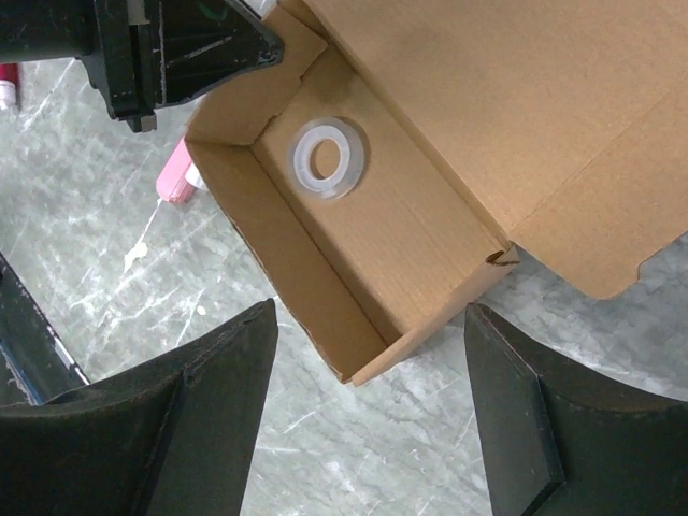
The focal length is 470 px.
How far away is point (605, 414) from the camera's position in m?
0.052

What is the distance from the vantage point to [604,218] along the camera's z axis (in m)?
0.158

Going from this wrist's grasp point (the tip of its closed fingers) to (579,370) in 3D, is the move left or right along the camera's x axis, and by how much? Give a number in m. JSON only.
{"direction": "right", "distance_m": 0.036}

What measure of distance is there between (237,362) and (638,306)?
7.28 inches

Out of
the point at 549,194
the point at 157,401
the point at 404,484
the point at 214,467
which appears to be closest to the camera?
the point at 157,401

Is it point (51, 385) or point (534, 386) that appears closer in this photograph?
point (534, 386)

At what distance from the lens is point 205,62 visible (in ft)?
0.760

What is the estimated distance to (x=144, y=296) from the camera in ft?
1.242

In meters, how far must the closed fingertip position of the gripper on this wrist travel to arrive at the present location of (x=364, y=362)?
0.110

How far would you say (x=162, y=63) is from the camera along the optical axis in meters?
0.211

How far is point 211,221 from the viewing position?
342 mm

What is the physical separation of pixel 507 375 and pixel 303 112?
9.60 inches

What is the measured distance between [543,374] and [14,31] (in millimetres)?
194

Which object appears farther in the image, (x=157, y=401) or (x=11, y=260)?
(x=11, y=260)

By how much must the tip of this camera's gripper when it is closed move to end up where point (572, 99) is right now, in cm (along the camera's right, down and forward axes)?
(7.5, -7.6, 1.4)

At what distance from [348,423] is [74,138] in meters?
0.343

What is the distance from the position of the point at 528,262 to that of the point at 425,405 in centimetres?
9.8

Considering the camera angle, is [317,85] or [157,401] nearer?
[157,401]

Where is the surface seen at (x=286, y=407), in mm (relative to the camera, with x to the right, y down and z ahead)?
(-37, 97, 308)

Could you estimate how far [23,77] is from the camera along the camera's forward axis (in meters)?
0.469

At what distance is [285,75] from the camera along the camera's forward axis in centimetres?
28.2

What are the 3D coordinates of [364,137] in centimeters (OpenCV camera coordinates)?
(1.3, -7.2, 27.8)

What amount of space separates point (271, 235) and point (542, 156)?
0.160m

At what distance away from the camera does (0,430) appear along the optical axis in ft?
0.156

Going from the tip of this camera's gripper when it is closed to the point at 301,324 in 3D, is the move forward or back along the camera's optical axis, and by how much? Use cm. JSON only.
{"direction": "forward", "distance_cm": 10.0}

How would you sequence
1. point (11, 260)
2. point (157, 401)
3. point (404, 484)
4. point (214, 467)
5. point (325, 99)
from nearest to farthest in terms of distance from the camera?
point (157, 401)
point (214, 467)
point (404, 484)
point (325, 99)
point (11, 260)

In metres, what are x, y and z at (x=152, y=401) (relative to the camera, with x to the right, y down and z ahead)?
(-0.030, 0.023, 0.076)
